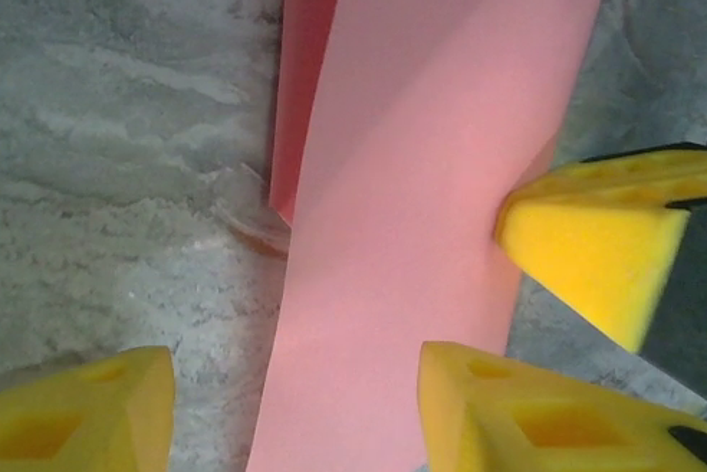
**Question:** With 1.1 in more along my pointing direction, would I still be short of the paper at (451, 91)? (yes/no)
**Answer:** Yes

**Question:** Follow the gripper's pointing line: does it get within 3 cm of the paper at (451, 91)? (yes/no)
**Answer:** No

